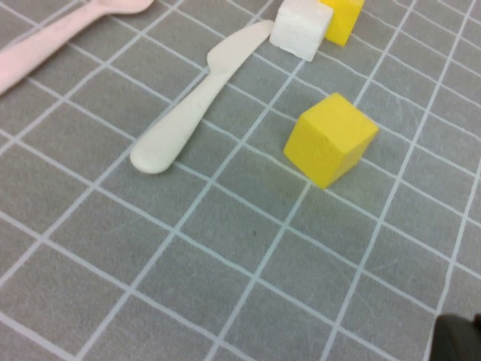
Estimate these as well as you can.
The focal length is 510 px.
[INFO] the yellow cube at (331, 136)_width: 1.9in.
